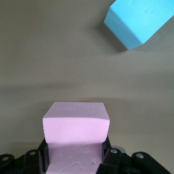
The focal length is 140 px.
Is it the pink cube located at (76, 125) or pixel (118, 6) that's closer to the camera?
the pink cube located at (76, 125)
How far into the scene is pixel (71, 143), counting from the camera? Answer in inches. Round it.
roughly 5 in
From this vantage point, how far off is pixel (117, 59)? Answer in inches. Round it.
roughly 9 in
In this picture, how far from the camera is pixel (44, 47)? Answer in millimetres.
roughly 227 mm
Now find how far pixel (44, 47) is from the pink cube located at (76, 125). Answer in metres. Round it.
roughly 0.15 m
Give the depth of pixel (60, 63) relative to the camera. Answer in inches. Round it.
roughly 9 in
